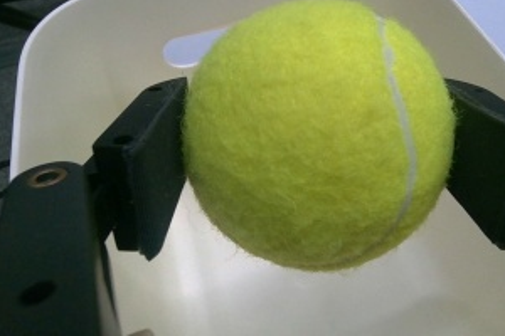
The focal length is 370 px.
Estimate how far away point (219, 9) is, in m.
0.19
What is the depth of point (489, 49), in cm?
14.7
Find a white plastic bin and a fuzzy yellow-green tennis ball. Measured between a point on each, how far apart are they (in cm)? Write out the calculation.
White plastic bin: at (450, 286), depth ≈ 22.8 cm
Fuzzy yellow-green tennis ball: at (318, 120), depth ≈ 7.7 cm
Offset in the image plane ≈ 13.8 cm
Depth offset = 22.8 - 7.7 = 15.1 cm
Distance = √(offset in the image plane² + depth offset²) = √(13.8² + 15.1²) = 20.5 cm
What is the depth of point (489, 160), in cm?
8.6
